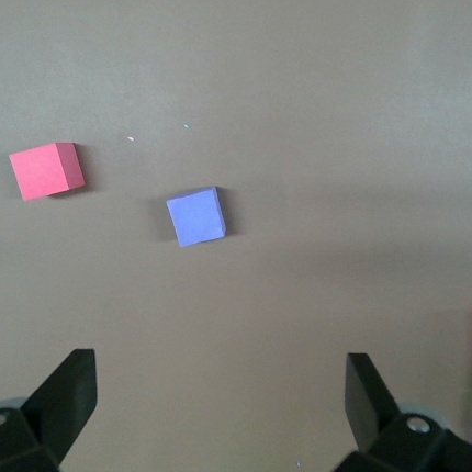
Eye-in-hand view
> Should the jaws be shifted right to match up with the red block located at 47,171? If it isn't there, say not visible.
Nope.
